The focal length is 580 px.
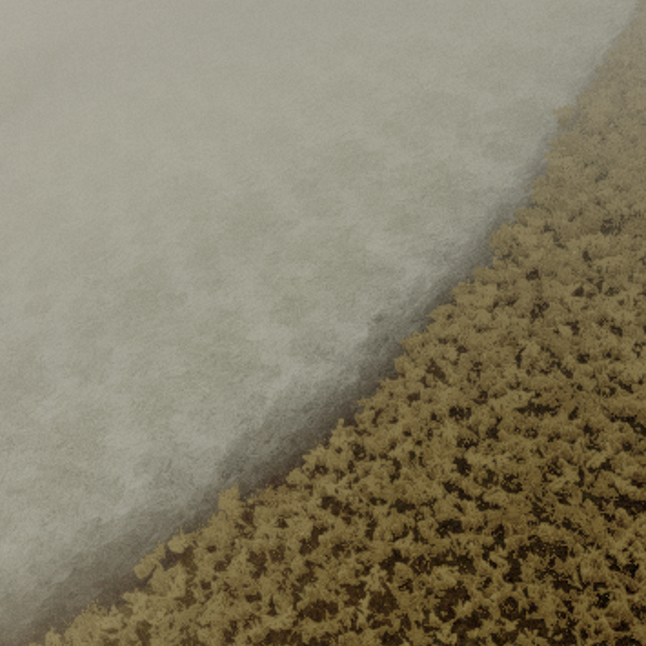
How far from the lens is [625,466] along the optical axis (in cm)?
1193

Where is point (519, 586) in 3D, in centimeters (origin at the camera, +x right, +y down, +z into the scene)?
(324, 447, 1075)

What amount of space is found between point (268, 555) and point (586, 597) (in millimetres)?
5519

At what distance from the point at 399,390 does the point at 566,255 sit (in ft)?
19.6

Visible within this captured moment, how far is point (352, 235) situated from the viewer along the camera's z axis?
20.2 metres

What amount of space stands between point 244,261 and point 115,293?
493cm

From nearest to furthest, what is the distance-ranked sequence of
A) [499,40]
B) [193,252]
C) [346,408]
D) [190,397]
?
[346,408] → [190,397] → [193,252] → [499,40]

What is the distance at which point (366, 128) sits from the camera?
26.1 m

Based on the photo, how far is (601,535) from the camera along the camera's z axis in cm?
1099

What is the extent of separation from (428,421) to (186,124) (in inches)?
972

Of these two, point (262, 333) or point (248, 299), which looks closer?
point (262, 333)

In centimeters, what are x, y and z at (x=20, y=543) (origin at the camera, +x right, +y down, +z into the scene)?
(-736, 531, 1344)

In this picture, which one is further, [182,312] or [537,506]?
[182,312]

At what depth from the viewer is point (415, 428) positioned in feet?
44.3

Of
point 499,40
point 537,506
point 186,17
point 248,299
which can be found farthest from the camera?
point 186,17

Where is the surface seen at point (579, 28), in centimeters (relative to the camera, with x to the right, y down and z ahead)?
(1164, -1379, 2842)

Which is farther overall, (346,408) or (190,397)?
(190,397)

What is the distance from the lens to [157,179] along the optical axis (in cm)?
2703

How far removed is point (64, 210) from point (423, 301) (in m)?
18.8

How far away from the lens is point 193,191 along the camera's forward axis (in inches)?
993

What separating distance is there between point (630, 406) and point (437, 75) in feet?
68.6
